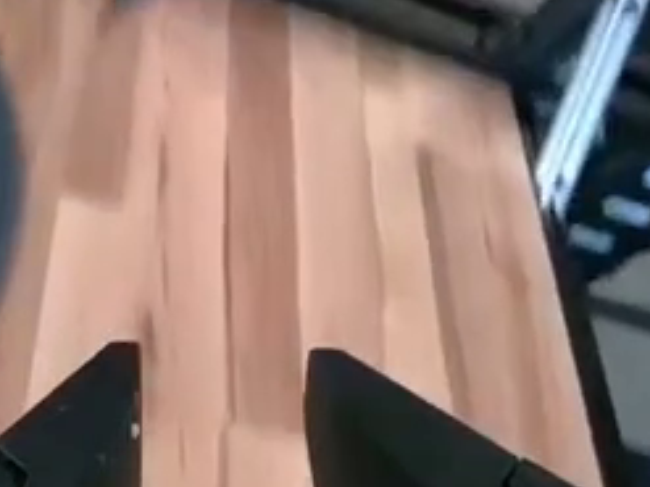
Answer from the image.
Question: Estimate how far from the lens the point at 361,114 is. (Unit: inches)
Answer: That's 22.3 inches.

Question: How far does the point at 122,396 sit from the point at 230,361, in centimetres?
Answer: It's about 32.8 centimetres.

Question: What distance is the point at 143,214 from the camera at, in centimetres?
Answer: Around 43.0 centimetres.

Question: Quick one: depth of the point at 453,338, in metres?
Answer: It's roughly 0.497 metres from the lens.

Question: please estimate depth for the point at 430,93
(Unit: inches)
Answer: Depth: 24.2 inches.

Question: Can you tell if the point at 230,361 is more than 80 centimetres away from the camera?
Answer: No

